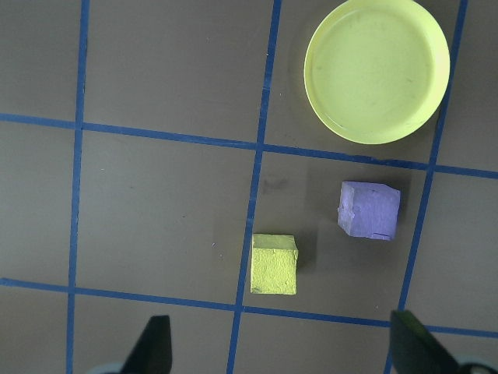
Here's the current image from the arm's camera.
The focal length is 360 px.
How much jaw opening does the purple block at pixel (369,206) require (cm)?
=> My estimate is 7.4 centimeters.
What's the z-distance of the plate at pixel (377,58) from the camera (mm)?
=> It's 465 millimeters away.
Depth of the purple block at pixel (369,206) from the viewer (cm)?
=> Depth: 43.7 centimeters.
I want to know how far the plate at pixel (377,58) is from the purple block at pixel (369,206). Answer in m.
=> Looks like 0.193 meters.
